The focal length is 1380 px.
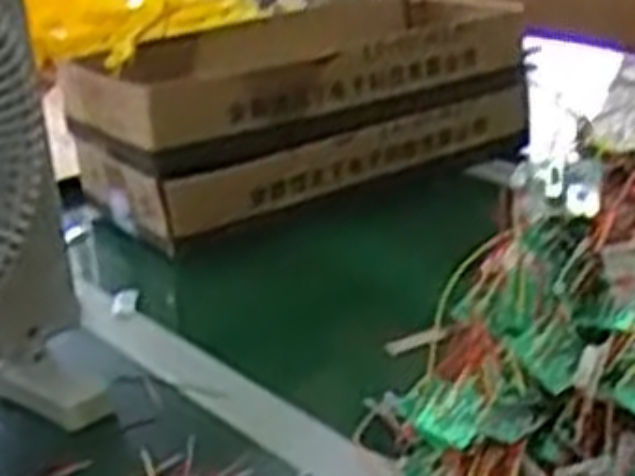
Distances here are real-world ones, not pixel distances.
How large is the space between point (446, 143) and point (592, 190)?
2.711 ft

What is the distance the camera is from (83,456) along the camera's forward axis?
92.5 cm

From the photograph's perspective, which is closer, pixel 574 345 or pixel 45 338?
pixel 574 345

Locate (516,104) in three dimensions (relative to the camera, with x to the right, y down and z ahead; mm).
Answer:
(203, -137, 1417)

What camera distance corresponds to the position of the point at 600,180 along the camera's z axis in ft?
1.897

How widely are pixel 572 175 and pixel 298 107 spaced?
73.4cm

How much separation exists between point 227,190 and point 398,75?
21.0 cm

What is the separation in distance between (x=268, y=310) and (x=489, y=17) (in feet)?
1.212

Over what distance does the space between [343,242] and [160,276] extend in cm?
17.7

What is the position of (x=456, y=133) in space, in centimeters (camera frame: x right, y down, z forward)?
(14.0, -10.5, 140.1)

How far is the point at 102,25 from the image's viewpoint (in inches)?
83.21

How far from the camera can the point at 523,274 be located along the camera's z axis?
2.007 feet

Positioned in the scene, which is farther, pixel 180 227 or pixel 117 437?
pixel 180 227

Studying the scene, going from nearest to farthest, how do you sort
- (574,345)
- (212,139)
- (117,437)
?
(574,345), (117,437), (212,139)

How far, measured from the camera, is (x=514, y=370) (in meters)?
0.594

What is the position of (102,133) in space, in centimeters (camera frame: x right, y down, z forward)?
(-21.4, -10.3, 137.7)

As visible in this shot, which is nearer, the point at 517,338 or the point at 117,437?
the point at 517,338

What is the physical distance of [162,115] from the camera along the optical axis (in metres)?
1.213

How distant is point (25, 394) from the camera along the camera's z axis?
1003 millimetres

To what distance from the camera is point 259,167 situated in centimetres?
127.4

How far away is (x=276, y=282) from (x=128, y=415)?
36.3 cm

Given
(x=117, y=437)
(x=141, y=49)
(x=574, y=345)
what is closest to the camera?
(x=574, y=345)

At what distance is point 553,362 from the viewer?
57.5cm
